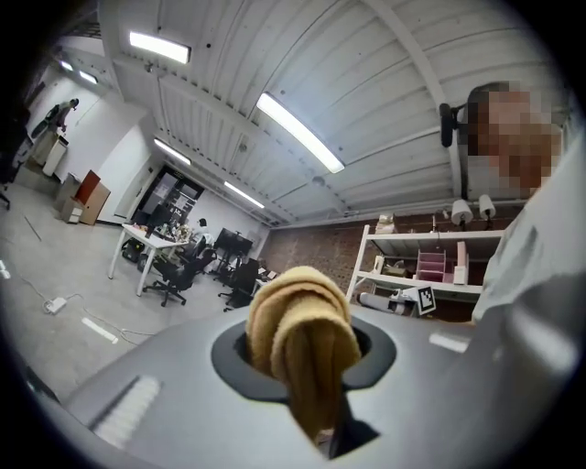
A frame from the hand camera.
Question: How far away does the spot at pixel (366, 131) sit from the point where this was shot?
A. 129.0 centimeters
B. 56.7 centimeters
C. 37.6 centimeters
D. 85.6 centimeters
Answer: A.

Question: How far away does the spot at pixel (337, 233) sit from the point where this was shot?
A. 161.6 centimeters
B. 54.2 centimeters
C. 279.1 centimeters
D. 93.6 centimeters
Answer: C.

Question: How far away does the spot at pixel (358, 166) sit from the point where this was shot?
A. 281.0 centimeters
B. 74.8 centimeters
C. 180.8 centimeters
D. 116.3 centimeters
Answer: C.

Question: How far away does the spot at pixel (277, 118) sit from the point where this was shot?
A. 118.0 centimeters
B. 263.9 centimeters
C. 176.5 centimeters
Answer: A.

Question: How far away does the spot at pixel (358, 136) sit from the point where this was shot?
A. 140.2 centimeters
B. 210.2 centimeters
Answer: A.

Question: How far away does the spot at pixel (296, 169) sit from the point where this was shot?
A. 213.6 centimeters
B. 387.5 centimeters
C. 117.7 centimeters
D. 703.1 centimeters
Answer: A.

